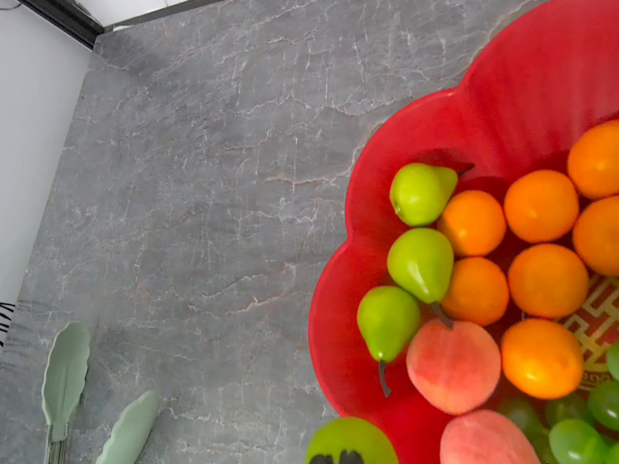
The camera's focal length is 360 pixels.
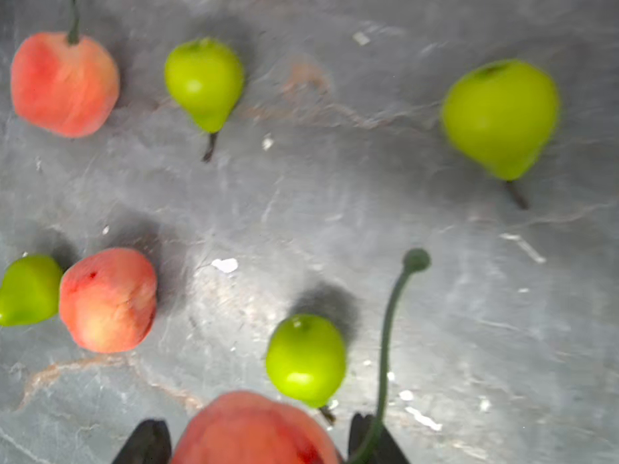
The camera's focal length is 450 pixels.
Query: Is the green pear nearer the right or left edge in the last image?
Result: Left.
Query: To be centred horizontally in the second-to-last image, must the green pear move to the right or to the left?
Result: Left.
